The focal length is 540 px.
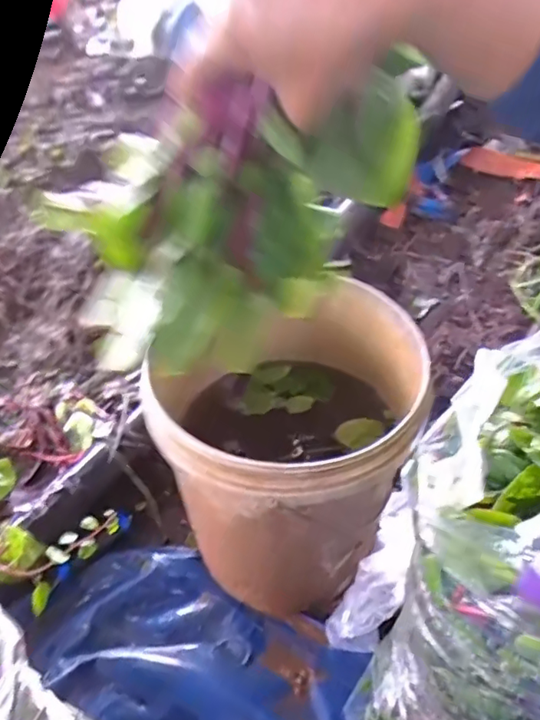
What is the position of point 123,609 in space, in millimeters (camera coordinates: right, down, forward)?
(-197, 336, 732)

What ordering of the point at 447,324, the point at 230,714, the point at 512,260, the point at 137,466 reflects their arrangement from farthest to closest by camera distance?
the point at 512,260 > the point at 447,324 > the point at 137,466 > the point at 230,714

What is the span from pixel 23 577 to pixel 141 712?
0.740 ft

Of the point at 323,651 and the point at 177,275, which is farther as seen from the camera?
the point at 323,651

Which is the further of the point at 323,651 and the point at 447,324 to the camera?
the point at 447,324

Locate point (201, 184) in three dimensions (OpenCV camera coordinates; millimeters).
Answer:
(-42, -108, 335)

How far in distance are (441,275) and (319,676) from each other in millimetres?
903

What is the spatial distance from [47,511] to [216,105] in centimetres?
66.3

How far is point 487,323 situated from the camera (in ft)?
3.844

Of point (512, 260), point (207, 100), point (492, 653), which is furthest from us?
point (512, 260)

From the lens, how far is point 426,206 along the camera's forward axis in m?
1.446

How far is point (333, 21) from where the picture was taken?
255 mm

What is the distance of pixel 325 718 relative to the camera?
65.1cm

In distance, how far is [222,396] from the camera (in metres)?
0.714

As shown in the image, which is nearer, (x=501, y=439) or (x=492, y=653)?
(x=492, y=653)

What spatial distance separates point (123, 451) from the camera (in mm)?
846

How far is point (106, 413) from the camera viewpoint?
906 millimetres

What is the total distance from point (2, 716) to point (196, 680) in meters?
0.364

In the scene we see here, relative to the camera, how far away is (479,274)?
1312 mm

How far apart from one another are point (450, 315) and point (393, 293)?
0.428ft

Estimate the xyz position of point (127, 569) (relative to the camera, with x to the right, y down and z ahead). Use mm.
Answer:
(-205, 302, 781)

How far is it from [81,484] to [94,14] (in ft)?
6.699

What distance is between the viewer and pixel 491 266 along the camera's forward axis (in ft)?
4.412
